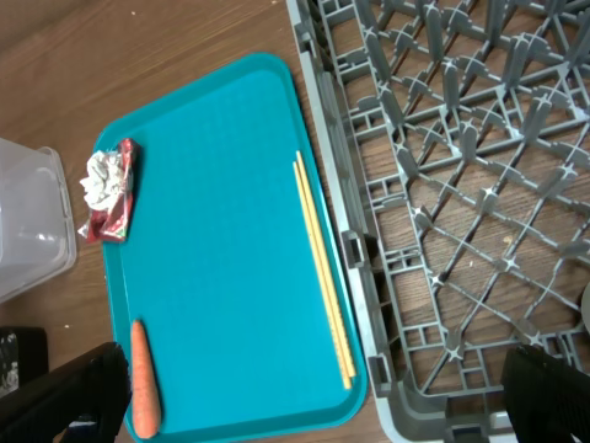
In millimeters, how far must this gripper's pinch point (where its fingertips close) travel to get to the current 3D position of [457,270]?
302

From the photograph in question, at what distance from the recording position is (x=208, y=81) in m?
0.492

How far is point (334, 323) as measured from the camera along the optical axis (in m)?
0.400

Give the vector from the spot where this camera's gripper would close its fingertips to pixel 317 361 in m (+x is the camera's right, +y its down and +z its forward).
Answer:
(0.019, 0.108, 0.311)

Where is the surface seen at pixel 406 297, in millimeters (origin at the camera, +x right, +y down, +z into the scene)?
(106, 72, 373)

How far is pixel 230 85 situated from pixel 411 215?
27.5cm

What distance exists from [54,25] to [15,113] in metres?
0.154

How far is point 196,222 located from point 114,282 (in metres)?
0.136

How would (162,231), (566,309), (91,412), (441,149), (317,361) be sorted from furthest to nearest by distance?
(162,231)
(317,361)
(441,149)
(566,309)
(91,412)

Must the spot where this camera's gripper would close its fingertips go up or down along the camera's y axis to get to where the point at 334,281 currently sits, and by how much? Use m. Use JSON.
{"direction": "down", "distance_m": 0.027}

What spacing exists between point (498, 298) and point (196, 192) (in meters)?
0.350

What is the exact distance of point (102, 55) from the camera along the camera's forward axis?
1.944 feet

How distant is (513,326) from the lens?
33.2cm

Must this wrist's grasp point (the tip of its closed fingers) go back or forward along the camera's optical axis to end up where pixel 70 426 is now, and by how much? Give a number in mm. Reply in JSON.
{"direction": "back", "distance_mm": 17}

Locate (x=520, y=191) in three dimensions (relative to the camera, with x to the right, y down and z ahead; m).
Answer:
(0.201, -0.027, 0.343)

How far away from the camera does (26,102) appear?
25.59 inches

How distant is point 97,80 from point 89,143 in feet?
0.308

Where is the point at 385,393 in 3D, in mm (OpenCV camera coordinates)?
(66, 124, 285)

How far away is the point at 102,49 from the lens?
23.39 inches

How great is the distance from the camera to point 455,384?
1.127ft

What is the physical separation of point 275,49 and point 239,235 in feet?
0.738

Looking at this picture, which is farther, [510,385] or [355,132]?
[355,132]

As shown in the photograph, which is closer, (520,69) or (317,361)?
(520,69)

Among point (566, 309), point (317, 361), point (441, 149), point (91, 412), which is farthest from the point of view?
point (317, 361)

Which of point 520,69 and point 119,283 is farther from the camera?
point 119,283

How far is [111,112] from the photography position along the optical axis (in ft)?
1.874

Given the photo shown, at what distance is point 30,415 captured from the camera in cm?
6.6
